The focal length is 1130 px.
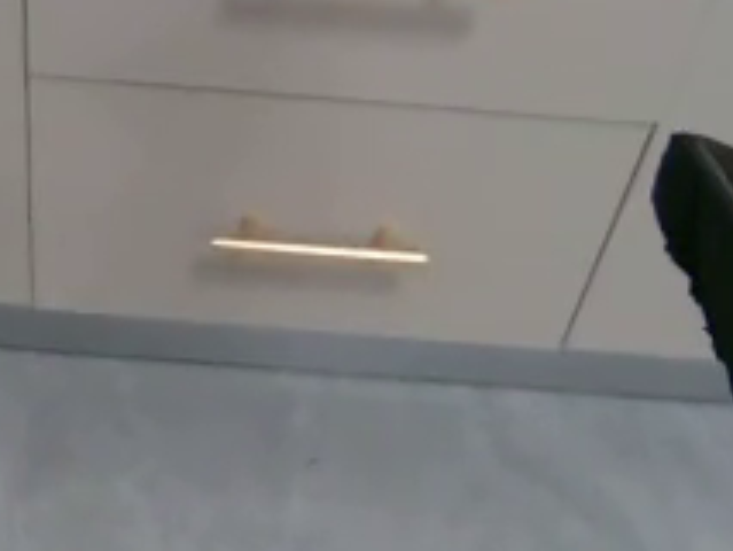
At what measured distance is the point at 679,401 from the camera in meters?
0.925

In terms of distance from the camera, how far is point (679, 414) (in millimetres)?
919

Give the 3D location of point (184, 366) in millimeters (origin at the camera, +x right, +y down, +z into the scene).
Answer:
(-141, 70, 858)

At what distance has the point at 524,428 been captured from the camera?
0.878 metres

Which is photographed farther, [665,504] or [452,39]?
[665,504]

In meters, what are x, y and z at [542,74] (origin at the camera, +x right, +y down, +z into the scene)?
(0.095, -0.113, 0.644)

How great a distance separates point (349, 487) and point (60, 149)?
322 mm

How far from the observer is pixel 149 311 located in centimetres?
75.5

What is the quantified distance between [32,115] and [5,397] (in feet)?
0.861

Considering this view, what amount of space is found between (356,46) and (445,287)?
20.1 cm

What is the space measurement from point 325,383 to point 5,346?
24.7 centimetres

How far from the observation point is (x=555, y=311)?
78.3 cm

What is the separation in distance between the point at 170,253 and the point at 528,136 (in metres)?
0.235

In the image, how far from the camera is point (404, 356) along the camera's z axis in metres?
0.875

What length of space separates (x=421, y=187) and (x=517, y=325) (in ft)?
0.477

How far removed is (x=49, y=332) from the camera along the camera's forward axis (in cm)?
83.4

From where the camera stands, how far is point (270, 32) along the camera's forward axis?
0.609 m

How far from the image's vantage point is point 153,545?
75.8 cm

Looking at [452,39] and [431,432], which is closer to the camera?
[452,39]

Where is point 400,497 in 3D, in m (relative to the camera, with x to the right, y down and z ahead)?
(0.020, 0.155, 0.819)
